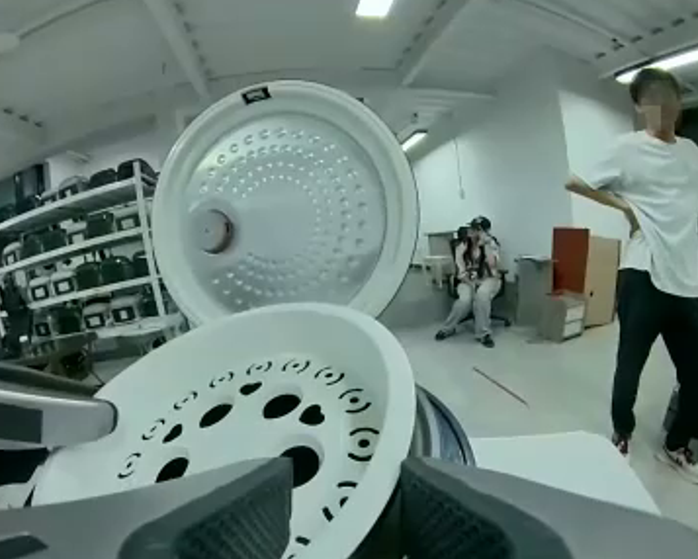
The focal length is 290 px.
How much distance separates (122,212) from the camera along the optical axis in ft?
7.326

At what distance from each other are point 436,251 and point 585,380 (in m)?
2.627

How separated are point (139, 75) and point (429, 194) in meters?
4.141

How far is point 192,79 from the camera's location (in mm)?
2191

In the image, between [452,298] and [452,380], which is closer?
[452,380]

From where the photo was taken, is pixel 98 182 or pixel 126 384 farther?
pixel 98 182

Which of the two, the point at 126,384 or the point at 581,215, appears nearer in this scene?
the point at 126,384

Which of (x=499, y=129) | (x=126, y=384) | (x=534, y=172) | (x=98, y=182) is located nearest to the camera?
(x=126, y=384)

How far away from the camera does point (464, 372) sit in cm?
203.3

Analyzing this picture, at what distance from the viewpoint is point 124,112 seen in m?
2.341

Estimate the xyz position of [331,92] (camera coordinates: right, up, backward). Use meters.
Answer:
(-0.015, 0.171, -0.250)

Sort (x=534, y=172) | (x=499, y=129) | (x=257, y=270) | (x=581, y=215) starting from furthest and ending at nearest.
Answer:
1. (x=499, y=129)
2. (x=534, y=172)
3. (x=581, y=215)
4. (x=257, y=270)

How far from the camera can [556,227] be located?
8.406 ft

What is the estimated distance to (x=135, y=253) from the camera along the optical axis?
93.24 inches

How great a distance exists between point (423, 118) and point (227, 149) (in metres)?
4.631

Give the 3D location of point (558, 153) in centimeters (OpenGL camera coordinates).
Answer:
(201.8, 126.3, -246.0)

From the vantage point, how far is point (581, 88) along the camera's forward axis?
7.664 feet

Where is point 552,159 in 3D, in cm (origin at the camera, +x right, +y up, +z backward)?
(199.8, 122.7, -253.6)

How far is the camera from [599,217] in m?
2.489

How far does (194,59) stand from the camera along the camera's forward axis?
2.011 metres

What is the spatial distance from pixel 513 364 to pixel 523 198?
1.929 m

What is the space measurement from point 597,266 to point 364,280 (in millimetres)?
3097

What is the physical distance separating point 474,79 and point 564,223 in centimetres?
190.8
